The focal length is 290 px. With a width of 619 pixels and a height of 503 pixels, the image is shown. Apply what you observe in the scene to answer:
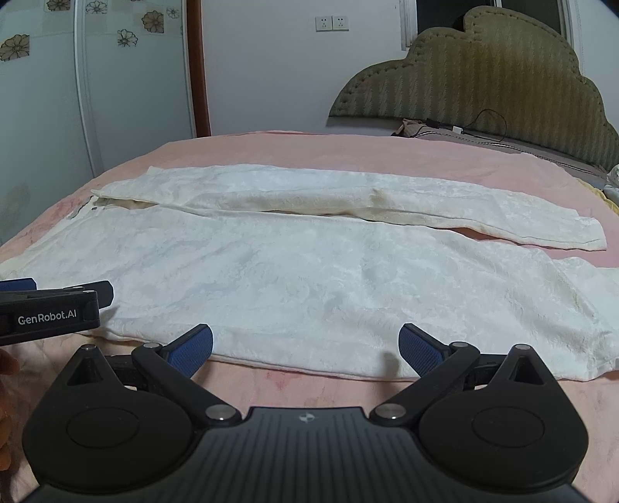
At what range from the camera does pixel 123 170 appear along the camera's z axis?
56.2 centimetres

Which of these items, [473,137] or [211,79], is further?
[211,79]

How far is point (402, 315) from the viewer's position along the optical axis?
7.90 inches

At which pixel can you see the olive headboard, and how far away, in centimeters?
(483,77), 110.5 centimeters

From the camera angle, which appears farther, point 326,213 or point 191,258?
point 326,213

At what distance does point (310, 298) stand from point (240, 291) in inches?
2.20

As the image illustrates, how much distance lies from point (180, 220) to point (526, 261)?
38.1cm

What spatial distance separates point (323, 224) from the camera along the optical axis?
0.305 m

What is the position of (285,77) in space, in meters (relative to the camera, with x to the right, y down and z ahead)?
(-0.138, -1.042, 1.392)

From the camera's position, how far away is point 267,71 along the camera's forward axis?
138.6 cm

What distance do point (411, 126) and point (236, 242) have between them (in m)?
1.302

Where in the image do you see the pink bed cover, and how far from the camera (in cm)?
[270, 147], 64.1 cm

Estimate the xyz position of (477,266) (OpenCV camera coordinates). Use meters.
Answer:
(0.153, 0.001, 0.238)

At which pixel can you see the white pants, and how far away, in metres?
(290, 271), 0.246 metres

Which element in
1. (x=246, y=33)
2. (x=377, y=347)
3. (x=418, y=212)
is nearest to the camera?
(x=377, y=347)

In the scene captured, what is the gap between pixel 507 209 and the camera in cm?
32.9

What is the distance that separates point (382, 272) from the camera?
242 millimetres

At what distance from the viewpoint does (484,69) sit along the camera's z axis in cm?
107.6

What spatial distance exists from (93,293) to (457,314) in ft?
0.827

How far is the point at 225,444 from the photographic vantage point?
4.7cm
